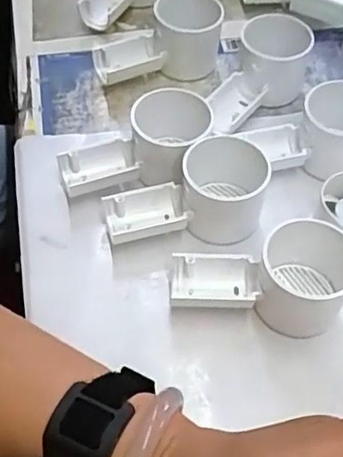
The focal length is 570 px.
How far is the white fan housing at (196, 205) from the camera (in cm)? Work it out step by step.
Edges: (103, 204), (263, 204)
Real size: about 11.3 cm
Size in pixels = 263 - 103 = 160 px
Distance = focal length * real size / size in pixels = 570 * 11.3 / 160 = 40.3 cm
